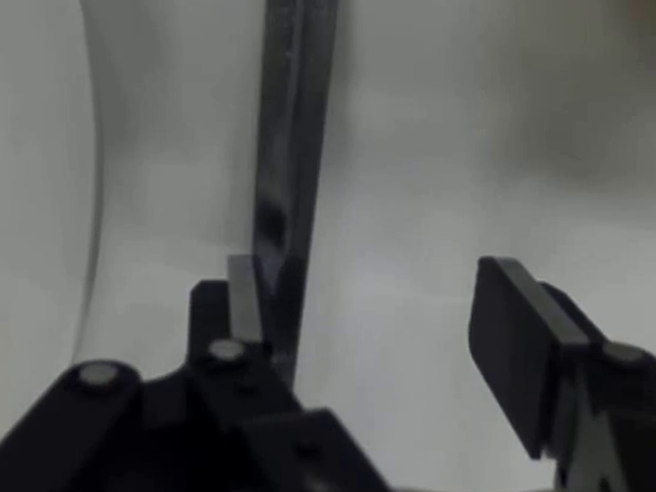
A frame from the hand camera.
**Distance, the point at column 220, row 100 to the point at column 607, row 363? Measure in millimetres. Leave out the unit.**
92

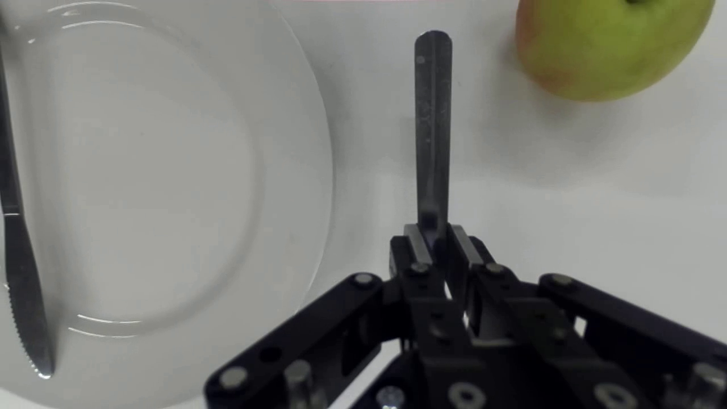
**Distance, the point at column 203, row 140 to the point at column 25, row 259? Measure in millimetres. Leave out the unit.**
112

